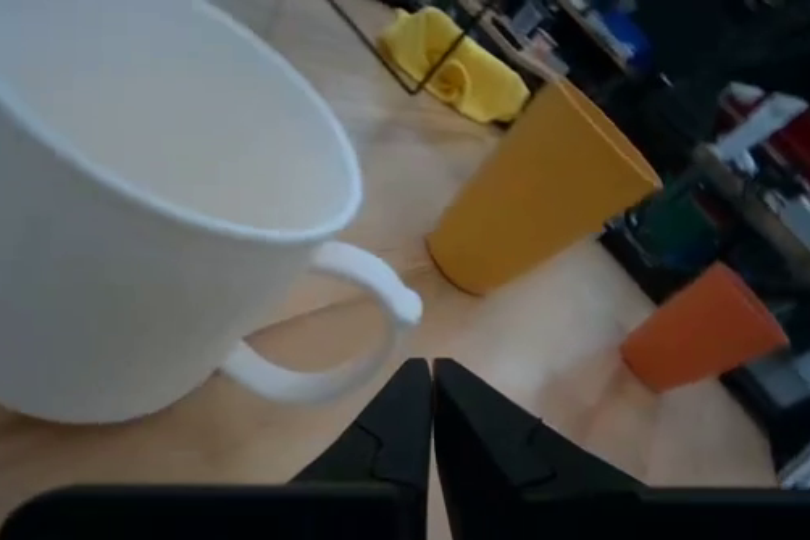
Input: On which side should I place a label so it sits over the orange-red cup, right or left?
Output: right
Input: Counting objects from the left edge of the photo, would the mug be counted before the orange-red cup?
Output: yes
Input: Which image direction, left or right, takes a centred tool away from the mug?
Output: right
